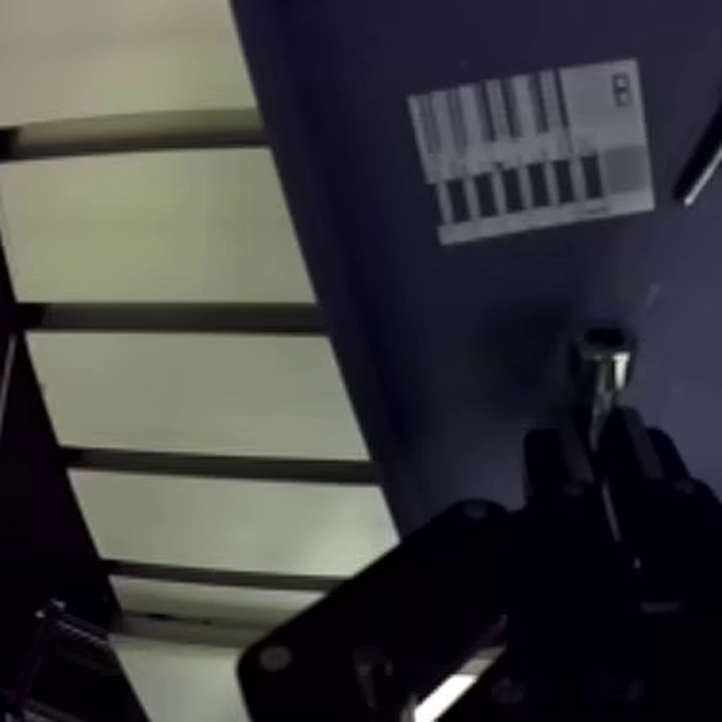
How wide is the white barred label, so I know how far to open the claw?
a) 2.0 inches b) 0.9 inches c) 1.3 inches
a
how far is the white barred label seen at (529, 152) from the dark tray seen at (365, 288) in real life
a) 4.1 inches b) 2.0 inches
b
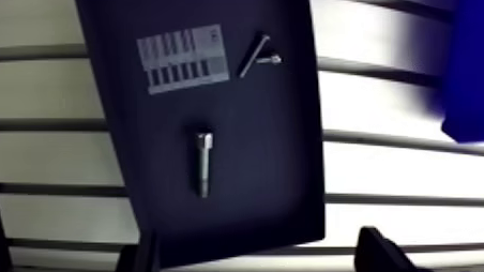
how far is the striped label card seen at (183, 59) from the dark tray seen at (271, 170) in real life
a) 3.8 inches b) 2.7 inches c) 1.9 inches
a
